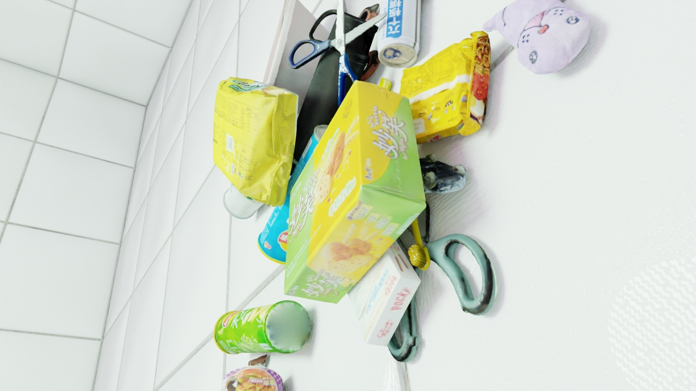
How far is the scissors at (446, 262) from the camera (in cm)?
50.7
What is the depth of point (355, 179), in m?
0.521
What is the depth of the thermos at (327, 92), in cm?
73.1
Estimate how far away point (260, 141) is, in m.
0.700
